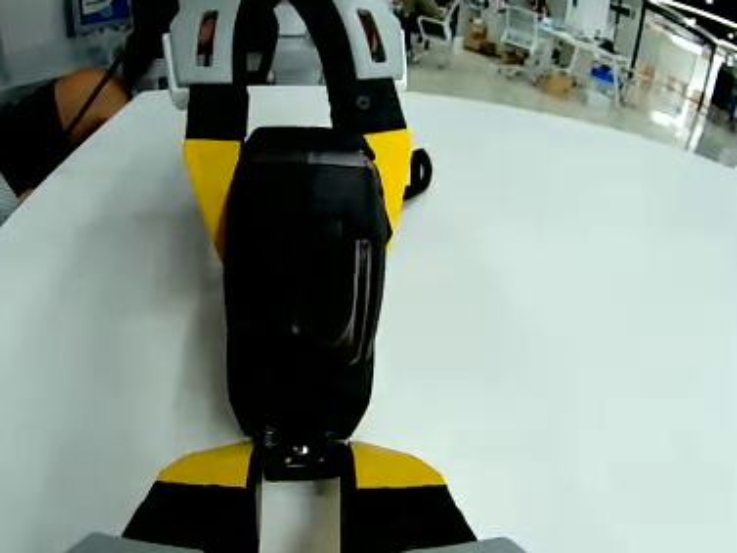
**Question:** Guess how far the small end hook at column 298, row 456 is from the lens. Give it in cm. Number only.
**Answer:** 12.1

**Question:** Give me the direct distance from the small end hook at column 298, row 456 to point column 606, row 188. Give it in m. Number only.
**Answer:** 0.368

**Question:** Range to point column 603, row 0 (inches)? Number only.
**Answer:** 149.7

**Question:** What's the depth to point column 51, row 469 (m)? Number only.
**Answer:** 0.104

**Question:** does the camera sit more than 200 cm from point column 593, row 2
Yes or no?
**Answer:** Yes

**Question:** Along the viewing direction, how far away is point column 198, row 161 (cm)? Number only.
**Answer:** 13.4

